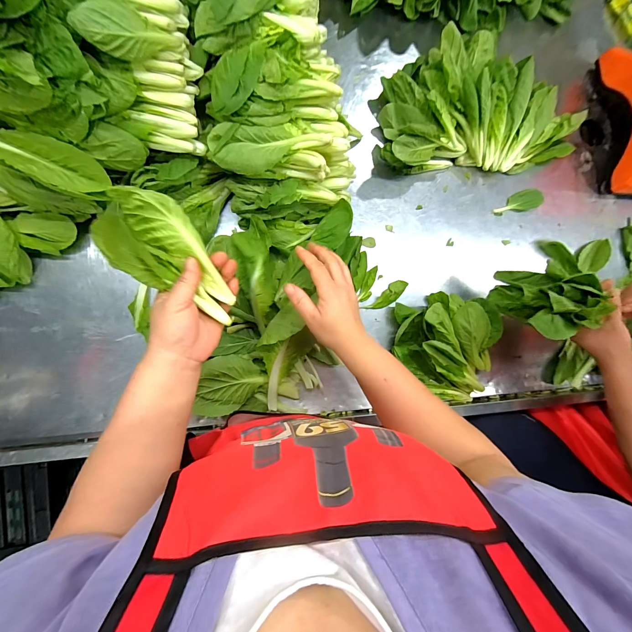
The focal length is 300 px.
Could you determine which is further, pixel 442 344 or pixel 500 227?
pixel 500 227

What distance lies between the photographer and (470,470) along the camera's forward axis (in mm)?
315

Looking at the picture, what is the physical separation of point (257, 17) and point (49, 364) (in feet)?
1.875

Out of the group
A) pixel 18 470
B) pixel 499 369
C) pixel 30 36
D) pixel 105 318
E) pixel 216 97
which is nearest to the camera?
pixel 30 36

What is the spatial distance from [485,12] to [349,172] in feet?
1.607

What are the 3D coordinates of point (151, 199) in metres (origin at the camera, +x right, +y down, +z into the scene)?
(-0.158, -0.112, 0.292)

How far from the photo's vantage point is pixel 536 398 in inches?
22.36

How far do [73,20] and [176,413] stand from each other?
0.432 metres

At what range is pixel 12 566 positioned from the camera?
0.236 m

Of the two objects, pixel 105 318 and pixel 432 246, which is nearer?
pixel 105 318

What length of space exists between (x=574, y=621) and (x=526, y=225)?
646 millimetres

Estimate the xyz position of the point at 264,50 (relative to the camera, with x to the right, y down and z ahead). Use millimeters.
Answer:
(-68, -352, 402)

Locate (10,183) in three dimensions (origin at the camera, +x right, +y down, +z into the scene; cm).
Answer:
(-39.2, -16.9, 38.9)

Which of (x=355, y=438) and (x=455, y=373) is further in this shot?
(x=455, y=373)

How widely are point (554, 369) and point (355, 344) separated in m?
0.471

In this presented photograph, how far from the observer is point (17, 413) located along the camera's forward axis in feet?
1.481

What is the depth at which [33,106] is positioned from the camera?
0.345 metres

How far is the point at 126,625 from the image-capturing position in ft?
0.484

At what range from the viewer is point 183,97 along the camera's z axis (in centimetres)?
42.4

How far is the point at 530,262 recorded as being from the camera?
0.578 metres

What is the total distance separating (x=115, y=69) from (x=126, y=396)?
0.390 m

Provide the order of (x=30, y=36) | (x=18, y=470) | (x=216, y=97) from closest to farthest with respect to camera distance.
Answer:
(x=30, y=36), (x=216, y=97), (x=18, y=470)

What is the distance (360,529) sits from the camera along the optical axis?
193mm
